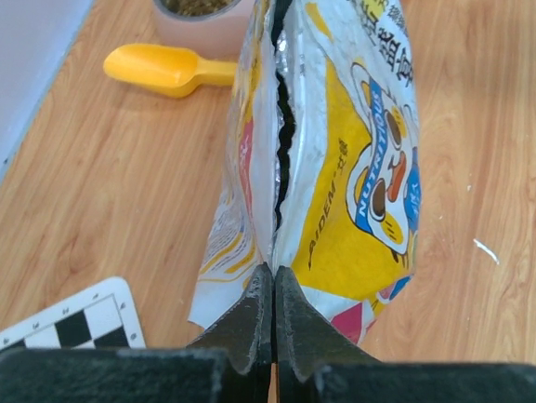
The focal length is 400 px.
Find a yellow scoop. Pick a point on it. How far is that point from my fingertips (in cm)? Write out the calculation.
Where the fingertips would meet: at (274, 274), depth ≈ 14.9 cm
Yellow scoop: at (165, 69), depth ≈ 48.8 cm
Forward = object depth - fingertip depth = 48.8 - 14.9 = 33.9 cm
Right of the fingertips ≈ -13.6 cm
Down from the fingertips ≈ -21.0 cm
Distance = √(forward² + right² + down²) = √(33.9² + (-13.6)² + (-21.0)²) = 42.1 cm
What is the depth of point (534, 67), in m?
0.469
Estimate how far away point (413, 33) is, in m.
0.507
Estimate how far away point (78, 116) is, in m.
0.540
